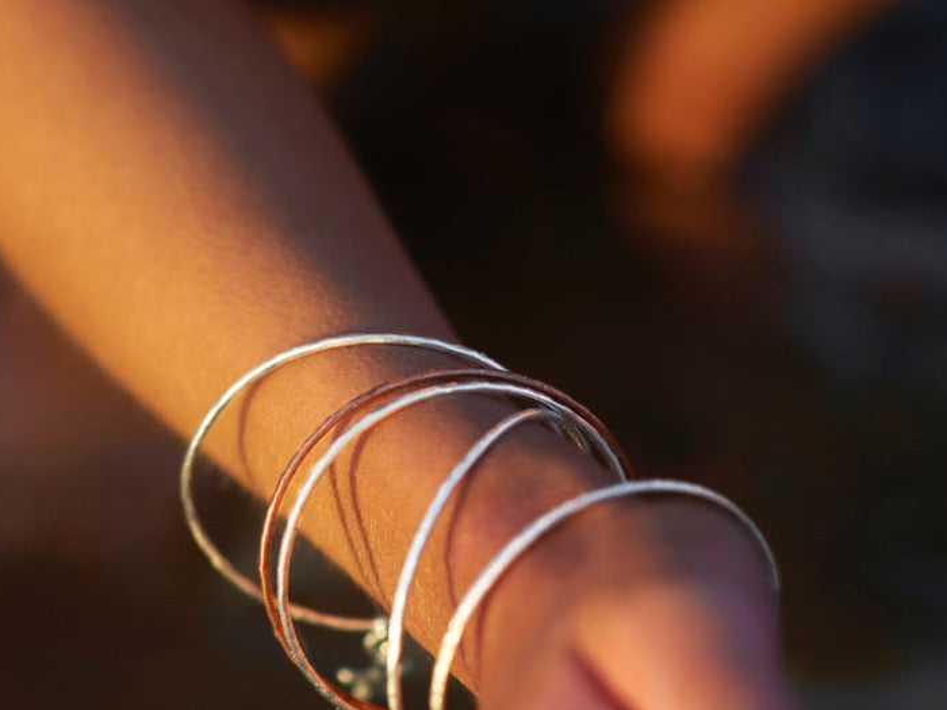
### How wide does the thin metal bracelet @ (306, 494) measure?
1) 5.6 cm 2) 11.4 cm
1

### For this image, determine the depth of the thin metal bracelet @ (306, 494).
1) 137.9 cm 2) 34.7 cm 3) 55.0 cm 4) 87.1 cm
2

